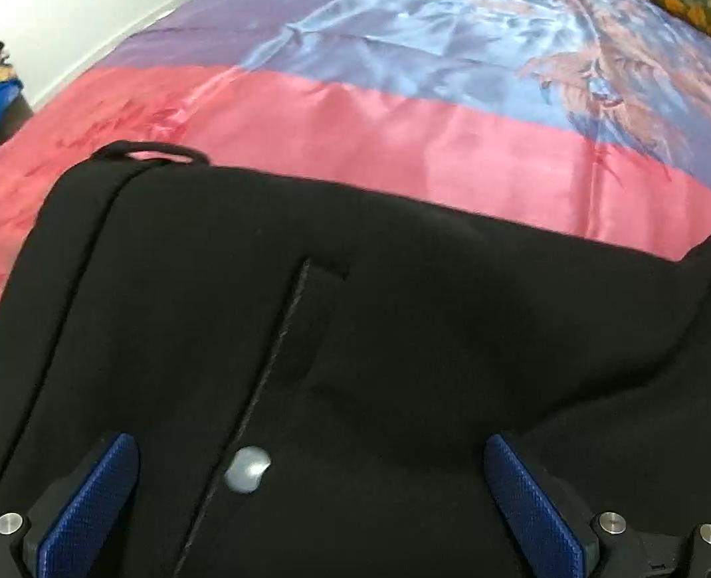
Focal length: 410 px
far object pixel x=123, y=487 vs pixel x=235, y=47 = pixel x=235, y=47
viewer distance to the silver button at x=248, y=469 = 94 mm
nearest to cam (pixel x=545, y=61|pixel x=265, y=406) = pixel x=265, y=406
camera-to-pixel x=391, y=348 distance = 107 mm
